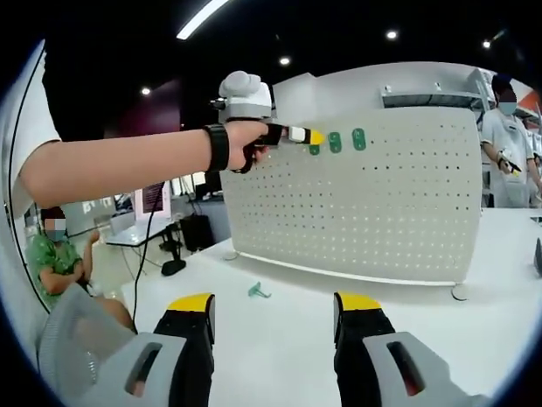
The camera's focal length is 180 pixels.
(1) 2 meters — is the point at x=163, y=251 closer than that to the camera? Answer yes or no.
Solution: no
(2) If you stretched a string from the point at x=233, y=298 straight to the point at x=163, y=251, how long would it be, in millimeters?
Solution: I'd say 3085 millimeters.
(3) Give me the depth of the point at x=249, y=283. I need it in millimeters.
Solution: It's 451 millimeters away.
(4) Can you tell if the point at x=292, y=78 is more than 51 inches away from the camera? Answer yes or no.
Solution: yes
